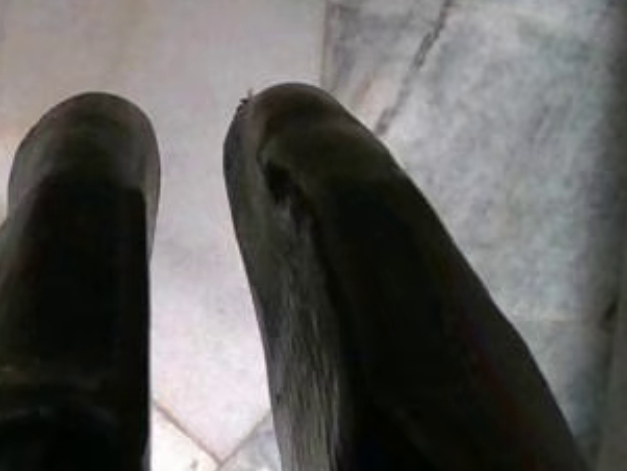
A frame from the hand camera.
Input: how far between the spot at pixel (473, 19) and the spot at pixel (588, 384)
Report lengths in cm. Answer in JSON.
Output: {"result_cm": 31.1}
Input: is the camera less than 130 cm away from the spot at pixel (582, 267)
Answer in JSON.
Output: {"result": true}
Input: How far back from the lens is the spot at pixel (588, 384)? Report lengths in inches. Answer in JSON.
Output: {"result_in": 29.0}
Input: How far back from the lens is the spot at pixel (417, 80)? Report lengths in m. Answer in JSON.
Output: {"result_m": 0.673}
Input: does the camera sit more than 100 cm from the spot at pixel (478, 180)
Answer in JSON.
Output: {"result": false}
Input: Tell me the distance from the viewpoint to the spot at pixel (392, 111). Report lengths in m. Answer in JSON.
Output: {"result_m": 0.669}
